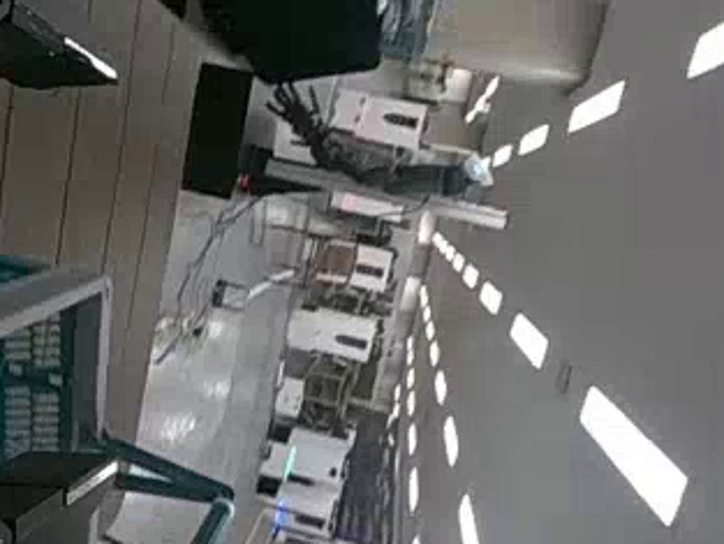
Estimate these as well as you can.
Point (660, 253) is further than point (690, 473) by how much? 0.62 meters.
Taking point (227, 142) as the reference, how far behind it is point (660, 158) in depth? 0.94 meters.
Distance, point (463, 140) to point (227, 142)? 4.95 meters.
